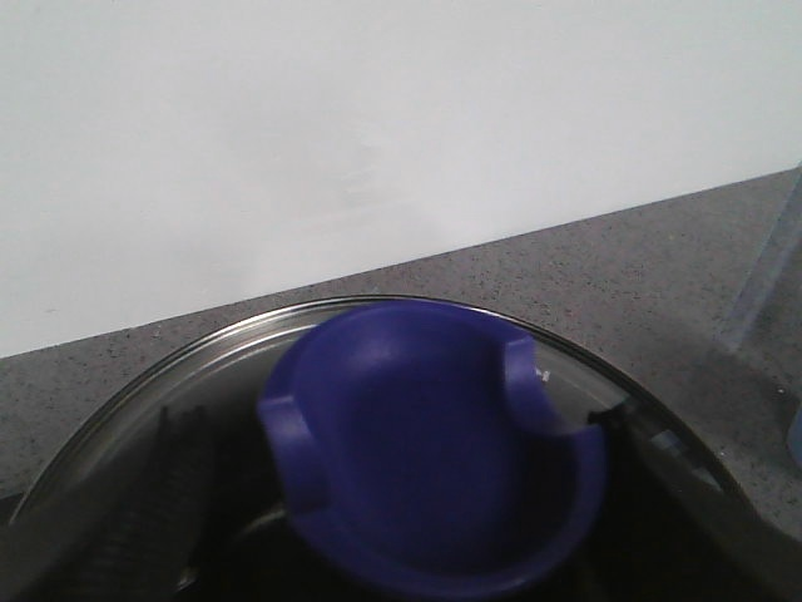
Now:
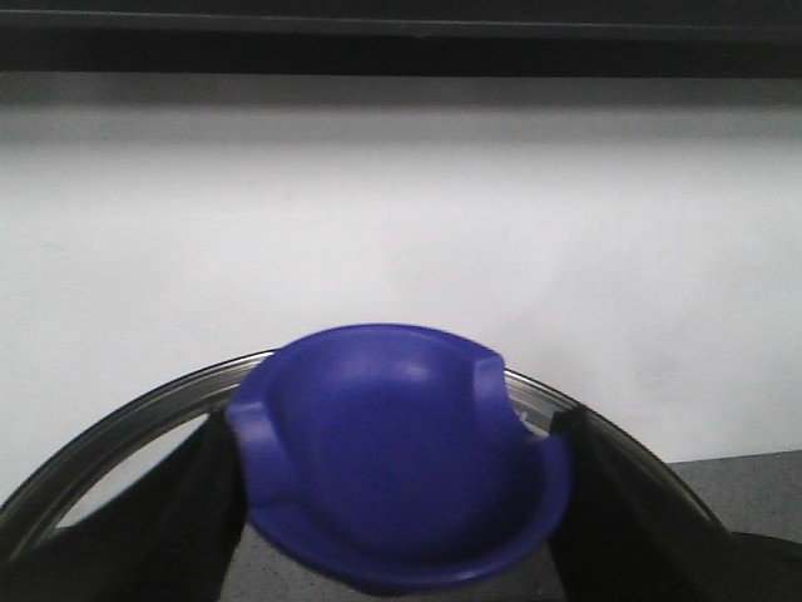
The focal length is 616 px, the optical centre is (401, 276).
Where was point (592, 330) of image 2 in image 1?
[269, 116]
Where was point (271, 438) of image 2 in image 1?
moved
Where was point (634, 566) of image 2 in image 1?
on the gripper
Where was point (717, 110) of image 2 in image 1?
out of view
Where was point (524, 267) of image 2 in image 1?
[151, 29]
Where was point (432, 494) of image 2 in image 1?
moved
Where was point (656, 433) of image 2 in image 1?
[371, 234]
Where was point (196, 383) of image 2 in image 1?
moved
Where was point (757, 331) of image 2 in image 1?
[461, 107]
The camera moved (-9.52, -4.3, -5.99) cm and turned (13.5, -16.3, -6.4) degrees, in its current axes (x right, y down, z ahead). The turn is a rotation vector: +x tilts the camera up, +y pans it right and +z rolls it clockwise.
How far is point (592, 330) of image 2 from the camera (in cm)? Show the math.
Same point in image 1: (269, 116)
Lens distortion: small
Without the rotation = (269, 116) rotated by (-13.5, 16.3, 6.4) degrees = (458, 263)
Parallax in x = 458 - 592 = -134 px
Pixels from centre = 458 - 401 = 57 px
Depth = (focal length * move right - pixels from centre * move ahead) / parallax = (616 * (-9.52) - 57 * (-5.99)) / (-134) = (-5864.32 - (-341.43)) / (-134) = -5522.89 / (-134) = 41.2 cm
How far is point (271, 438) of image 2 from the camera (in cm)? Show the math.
Same point in image 1: it moved, so can't triangulate
Depth by eye: about 10.3 cm
